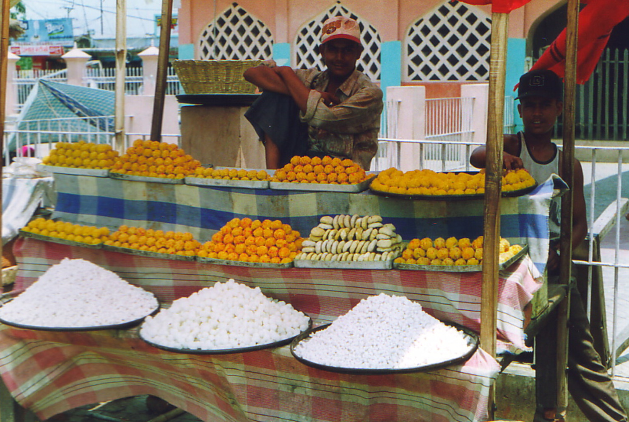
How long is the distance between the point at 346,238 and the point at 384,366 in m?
0.70

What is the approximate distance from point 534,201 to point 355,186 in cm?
74

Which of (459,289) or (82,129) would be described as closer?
(459,289)

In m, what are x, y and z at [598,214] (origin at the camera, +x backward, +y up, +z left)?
(-8.30, -0.05, -3.44)

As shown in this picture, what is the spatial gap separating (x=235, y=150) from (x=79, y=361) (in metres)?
1.75

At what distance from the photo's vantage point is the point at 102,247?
3.33m

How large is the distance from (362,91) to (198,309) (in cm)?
134

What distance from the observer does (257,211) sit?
10.4 feet

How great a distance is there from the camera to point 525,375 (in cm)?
369

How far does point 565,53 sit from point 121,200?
2267 mm

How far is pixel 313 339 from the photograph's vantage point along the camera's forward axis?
8.56ft

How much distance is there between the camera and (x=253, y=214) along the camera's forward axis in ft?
10.5

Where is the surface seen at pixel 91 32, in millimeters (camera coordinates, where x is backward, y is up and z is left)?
(-37165, 9771, 12173)

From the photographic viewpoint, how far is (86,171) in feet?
11.9

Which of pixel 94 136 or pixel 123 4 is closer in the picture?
pixel 123 4

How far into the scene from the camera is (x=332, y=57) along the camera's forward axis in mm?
3392

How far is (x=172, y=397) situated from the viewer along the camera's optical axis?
10.0 ft

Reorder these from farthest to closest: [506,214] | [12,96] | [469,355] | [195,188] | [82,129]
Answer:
[12,96]
[82,129]
[195,188]
[506,214]
[469,355]

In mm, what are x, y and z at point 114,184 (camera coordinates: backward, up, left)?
(-3572, 140, 1051)

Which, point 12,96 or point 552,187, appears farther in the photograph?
point 12,96

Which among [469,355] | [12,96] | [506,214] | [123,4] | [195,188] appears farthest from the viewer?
[12,96]

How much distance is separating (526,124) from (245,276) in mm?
1453

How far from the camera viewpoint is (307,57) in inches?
508
